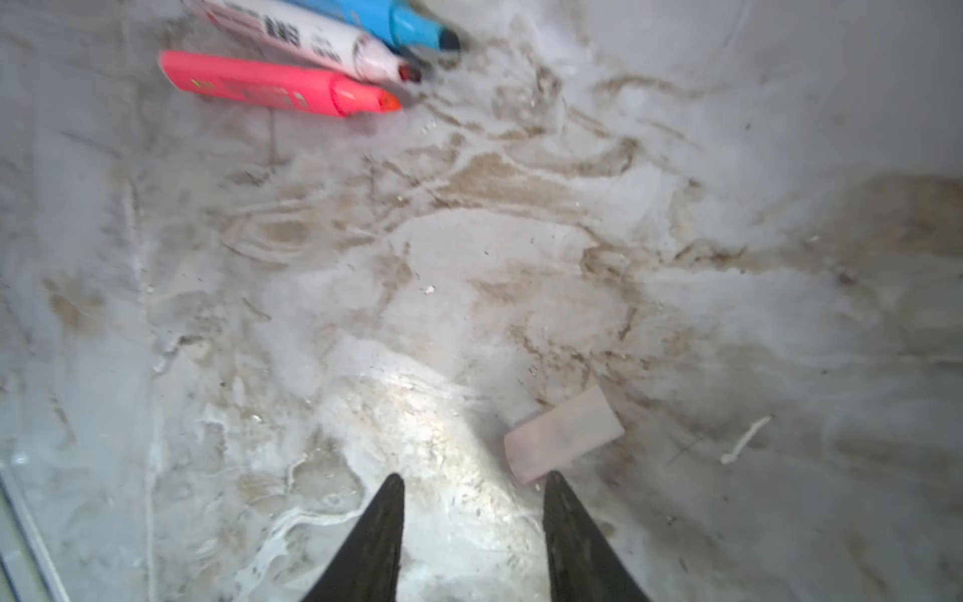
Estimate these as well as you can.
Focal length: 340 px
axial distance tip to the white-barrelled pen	9 centimetres
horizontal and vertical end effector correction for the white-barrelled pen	left by 6 centimetres, then up by 11 centimetres
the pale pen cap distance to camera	11 centimetres
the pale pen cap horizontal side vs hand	right
